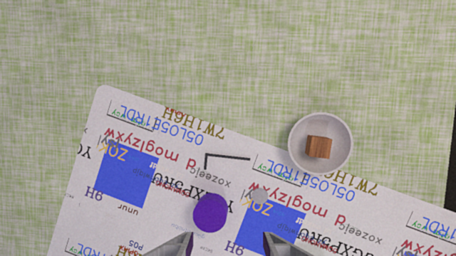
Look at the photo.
Question: Straight-line distance, gripper fingertips to the cylinder at (210, 212)?
Answer: Approximately 24.4 cm.

Question: Lining up with the cube at (318, 146) — what's the left/right and up/down move for the gripper?
Answer: Right 12.2 cm; up 3.1 cm.

Question: How far is the cube at (318, 146) beyond where the jaws currently end, along the gripper axis?
Answer: Approximately 21.3 cm.

Question: Would you say the end effector should go up or down, in its camera view, to point directly at the bowl at (325, 129)?
Answer: Up.

